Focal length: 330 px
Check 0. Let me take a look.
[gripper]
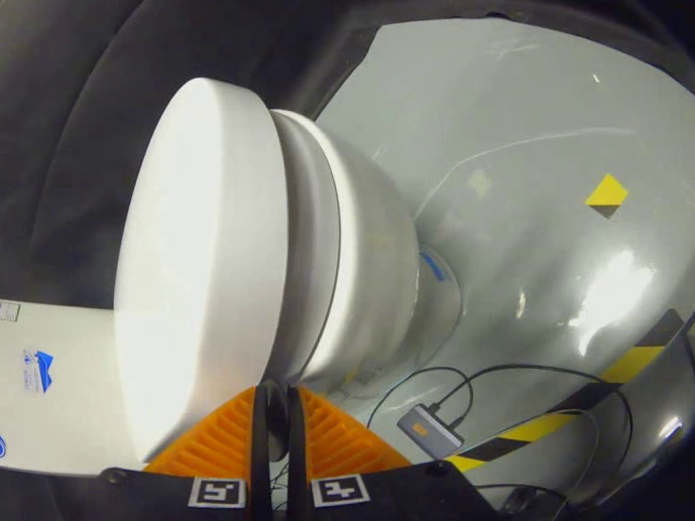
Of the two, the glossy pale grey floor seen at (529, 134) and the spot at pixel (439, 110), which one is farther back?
the spot at pixel (439, 110)
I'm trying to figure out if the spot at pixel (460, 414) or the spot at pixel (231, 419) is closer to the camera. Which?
the spot at pixel (231, 419)
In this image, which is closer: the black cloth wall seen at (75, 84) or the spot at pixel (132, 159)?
the black cloth wall seen at (75, 84)
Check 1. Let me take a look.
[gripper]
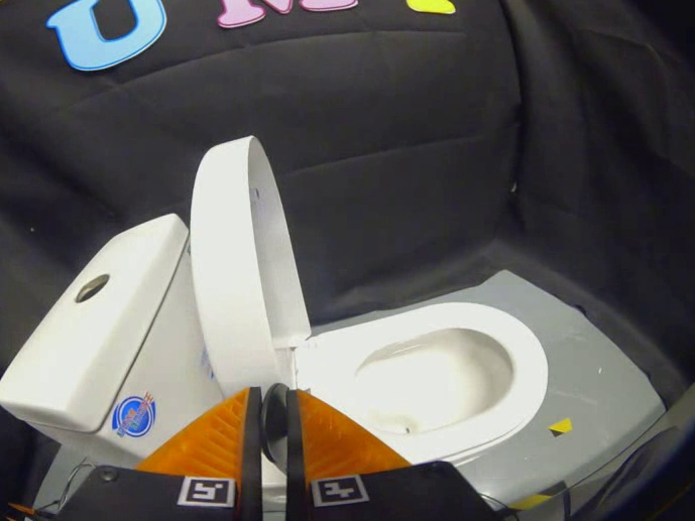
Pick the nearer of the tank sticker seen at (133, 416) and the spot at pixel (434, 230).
the tank sticker seen at (133, 416)
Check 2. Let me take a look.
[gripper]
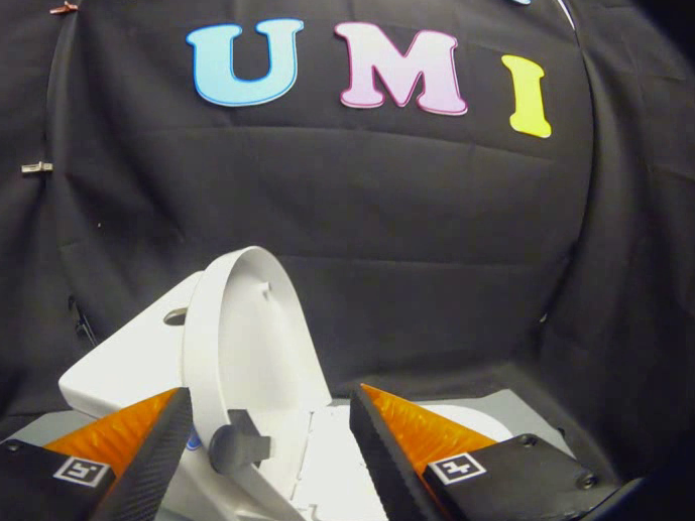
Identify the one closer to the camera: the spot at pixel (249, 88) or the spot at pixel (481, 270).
the spot at pixel (249, 88)
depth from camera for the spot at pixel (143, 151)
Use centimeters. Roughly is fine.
about 76 centimeters
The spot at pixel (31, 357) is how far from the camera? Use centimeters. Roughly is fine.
about 70 centimeters
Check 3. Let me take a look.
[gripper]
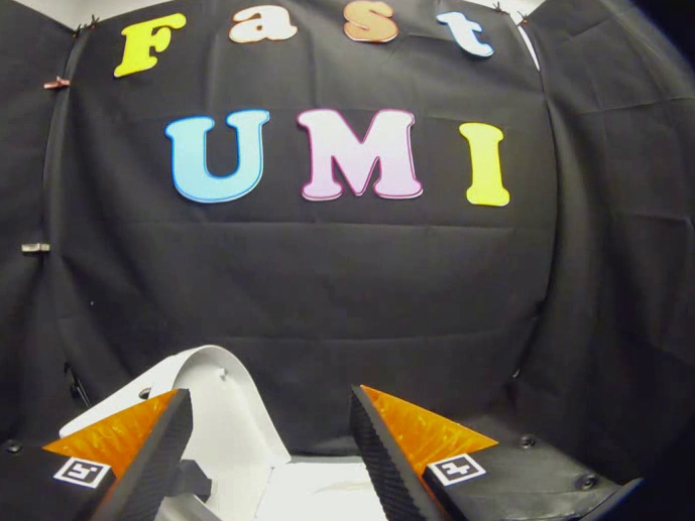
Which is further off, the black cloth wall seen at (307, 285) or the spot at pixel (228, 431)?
the black cloth wall seen at (307, 285)
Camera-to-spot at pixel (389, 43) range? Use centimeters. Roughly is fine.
about 93 centimeters
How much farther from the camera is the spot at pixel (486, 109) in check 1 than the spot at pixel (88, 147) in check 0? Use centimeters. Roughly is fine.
30 centimeters
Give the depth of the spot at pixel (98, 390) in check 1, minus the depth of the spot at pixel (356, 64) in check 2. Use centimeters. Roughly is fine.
-58 centimeters
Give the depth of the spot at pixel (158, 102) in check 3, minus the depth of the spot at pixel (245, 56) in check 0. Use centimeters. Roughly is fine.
25 centimeters
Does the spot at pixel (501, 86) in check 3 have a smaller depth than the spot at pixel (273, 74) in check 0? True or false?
false
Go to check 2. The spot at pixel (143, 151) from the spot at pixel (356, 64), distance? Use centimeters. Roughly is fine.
about 66 centimeters
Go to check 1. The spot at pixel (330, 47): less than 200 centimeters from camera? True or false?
true
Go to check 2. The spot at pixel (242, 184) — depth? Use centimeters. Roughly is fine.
about 83 centimeters
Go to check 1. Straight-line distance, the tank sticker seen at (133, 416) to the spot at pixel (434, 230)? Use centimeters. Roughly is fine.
about 98 centimeters
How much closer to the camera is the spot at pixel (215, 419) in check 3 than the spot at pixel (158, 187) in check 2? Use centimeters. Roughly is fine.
35 centimeters
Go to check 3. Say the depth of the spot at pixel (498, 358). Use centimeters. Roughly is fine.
about 105 centimeters
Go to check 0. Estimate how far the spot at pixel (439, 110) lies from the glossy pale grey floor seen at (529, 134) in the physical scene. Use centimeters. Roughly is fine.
about 19 centimeters
